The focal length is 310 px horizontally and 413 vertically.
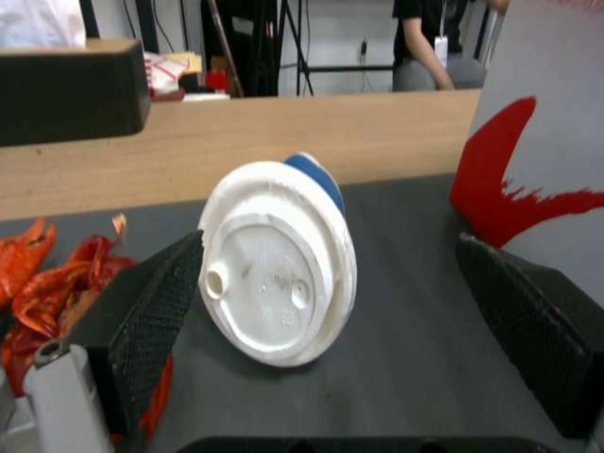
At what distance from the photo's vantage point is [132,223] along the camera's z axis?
0.280 m

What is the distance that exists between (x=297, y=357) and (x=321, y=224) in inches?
2.37

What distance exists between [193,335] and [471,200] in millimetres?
246

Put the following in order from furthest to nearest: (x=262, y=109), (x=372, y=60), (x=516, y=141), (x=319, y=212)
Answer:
(x=372, y=60)
(x=262, y=109)
(x=516, y=141)
(x=319, y=212)

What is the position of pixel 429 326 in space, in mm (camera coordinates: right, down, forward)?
(88, 51, 212)

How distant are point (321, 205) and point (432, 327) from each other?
11.4cm

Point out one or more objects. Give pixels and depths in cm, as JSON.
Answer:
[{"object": "white-and-blue cup", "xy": [280, 260], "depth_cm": 15.7}]

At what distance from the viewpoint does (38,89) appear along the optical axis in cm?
35.4

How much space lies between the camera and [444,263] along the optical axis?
0.256 meters

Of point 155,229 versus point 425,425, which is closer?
point 425,425

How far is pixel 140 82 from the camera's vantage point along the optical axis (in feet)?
1.372

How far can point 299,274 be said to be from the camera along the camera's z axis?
15.7 cm

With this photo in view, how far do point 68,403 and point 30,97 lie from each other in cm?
42.7

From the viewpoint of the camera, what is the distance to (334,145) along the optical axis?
409 mm

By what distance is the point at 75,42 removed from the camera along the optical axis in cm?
38.0

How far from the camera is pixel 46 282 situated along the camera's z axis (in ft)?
0.610

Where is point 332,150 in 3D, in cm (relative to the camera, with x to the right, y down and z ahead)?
(3.8, -7.7, 40.0)

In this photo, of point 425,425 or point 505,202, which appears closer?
point 425,425
